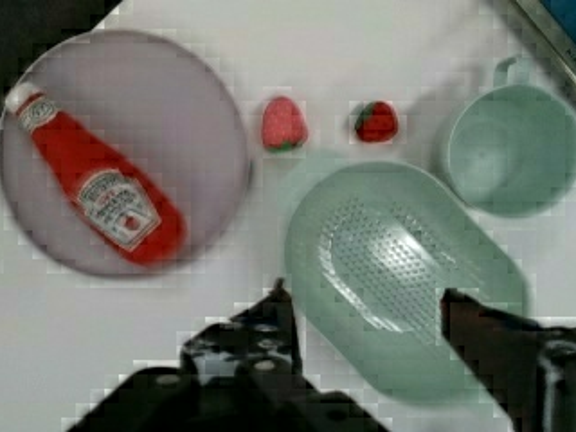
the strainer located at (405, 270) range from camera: 58.0 cm
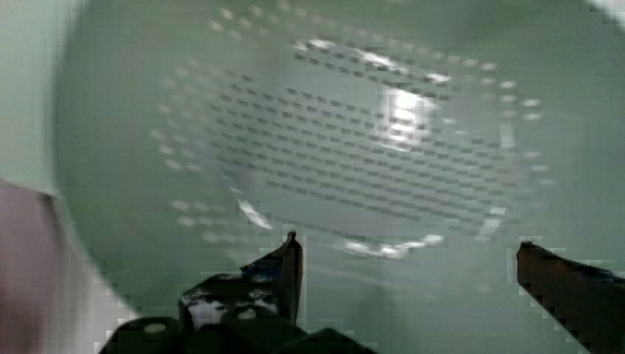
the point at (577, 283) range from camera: 13.5 cm
